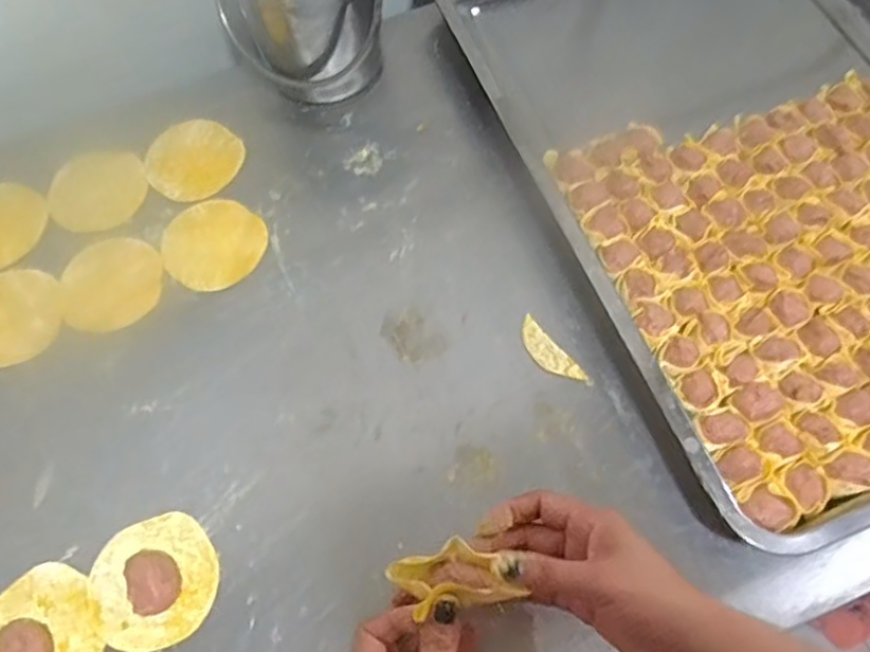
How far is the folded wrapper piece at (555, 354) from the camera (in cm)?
54.4
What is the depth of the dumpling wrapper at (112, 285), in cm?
58.1
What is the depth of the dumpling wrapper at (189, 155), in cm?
62.7
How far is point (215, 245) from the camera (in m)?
0.588
